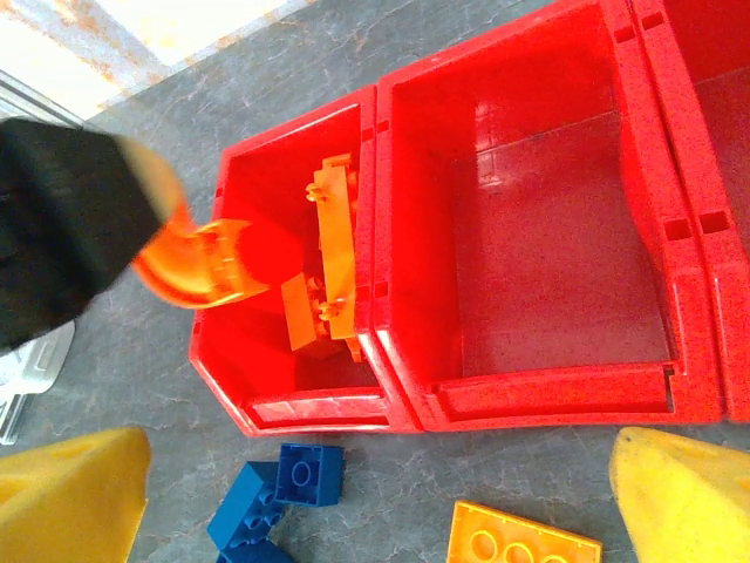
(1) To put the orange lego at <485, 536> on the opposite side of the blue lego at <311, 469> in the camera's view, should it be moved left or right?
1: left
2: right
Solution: 1
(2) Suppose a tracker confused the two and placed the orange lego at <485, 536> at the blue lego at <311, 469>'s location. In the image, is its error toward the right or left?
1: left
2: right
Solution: 1
